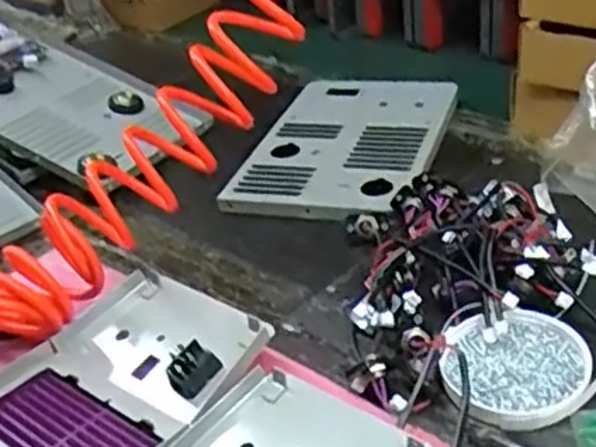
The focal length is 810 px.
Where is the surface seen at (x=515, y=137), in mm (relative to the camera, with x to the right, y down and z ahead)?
(230, -92, 844)

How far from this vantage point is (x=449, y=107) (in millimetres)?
889

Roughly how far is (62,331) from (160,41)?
833 millimetres

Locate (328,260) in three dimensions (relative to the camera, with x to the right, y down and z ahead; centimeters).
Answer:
(2.7, 3.2, 69.9)

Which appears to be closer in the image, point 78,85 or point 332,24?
point 78,85

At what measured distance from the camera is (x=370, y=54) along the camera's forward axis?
3.800 feet

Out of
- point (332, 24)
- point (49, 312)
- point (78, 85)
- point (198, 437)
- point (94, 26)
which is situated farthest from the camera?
point (94, 26)

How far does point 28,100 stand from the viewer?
1005mm

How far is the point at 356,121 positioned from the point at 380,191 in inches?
6.55

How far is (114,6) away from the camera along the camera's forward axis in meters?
1.427

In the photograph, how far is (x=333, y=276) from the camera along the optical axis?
2.203ft

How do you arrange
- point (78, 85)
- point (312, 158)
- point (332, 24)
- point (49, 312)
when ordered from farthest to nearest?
point (332, 24)
point (78, 85)
point (312, 158)
point (49, 312)

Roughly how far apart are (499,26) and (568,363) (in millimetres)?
583

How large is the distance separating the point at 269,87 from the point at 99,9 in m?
0.783

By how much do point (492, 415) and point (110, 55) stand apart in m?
1.031

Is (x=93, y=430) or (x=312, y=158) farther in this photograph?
(x=312, y=158)

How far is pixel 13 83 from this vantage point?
1002 mm

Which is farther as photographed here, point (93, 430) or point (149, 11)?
point (149, 11)

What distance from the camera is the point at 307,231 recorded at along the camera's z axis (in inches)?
29.24

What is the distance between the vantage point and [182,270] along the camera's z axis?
2.367 ft

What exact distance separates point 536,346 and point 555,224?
0.132 m

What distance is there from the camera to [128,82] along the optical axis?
1043 mm

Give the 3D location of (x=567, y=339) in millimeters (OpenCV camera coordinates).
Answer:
(187, 81, 549)
